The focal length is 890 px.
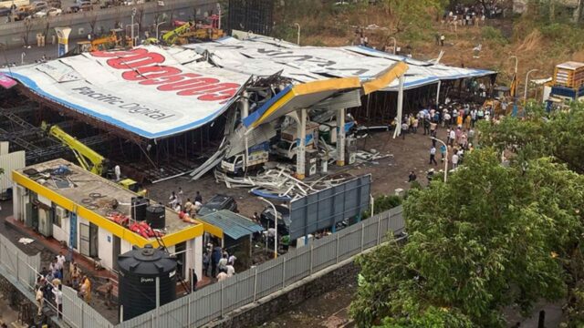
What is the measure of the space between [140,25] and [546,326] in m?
55.4

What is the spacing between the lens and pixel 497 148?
1195 inches

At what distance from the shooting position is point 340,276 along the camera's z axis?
97.5ft

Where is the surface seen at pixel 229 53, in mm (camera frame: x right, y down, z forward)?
(-3620, -6420, 51250)

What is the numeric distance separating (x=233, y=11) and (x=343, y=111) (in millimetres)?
29608

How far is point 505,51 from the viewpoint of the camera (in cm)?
6681

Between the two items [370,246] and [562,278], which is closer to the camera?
[562,278]

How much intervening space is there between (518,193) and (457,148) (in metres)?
21.7

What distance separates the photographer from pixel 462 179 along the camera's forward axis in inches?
894

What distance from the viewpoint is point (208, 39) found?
218 ft

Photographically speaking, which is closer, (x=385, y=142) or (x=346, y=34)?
(x=385, y=142)

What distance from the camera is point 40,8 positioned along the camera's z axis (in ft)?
252

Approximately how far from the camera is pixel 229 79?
1763 inches

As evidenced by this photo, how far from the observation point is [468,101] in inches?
2127

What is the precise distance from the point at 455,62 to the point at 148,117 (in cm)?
3226

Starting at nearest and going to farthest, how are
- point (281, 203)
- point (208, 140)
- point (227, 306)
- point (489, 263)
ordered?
1. point (489, 263)
2. point (227, 306)
3. point (281, 203)
4. point (208, 140)

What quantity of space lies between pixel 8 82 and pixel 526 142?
26.0 meters

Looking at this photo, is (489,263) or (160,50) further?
(160,50)

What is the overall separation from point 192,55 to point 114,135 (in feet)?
32.5

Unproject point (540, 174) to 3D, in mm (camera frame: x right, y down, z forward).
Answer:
(6752, 285, 24031)

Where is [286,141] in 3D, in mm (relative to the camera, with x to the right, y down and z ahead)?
(-277, -1044, 41312)

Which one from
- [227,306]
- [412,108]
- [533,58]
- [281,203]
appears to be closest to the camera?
[227,306]

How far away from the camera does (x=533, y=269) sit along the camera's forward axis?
857 inches
